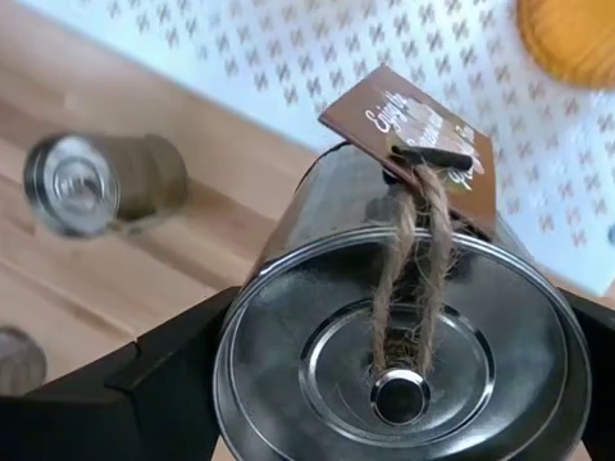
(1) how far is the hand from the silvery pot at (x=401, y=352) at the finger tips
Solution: About 2.8 cm.
